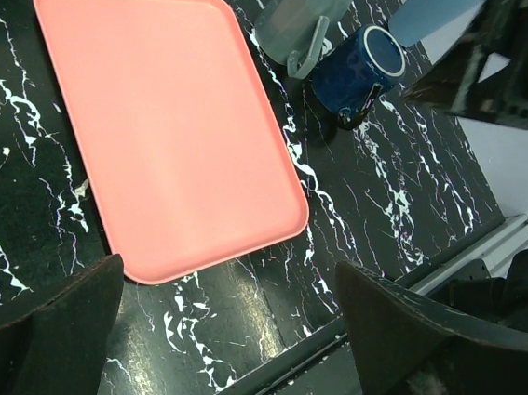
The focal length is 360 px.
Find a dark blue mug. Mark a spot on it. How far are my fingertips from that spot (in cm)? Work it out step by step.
Where the fingertips would meet: pixel (231, 267), depth ≈ 14.9 cm
Dark blue mug: pixel (366, 67), depth ≈ 42.1 cm
Ahead = object depth - fingertip depth = 42.1 - 14.9 = 27.2 cm
Right of the fingertips ≈ 15.4 cm
Down from the fingertips ≈ -19.8 cm
Straight-line distance = √(ahead² + right² + down²) = √(27.2² + 15.4² + (-19.8)²) = 37.0 cm
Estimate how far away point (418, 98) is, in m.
0.357
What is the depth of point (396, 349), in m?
0.096
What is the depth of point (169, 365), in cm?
30.9
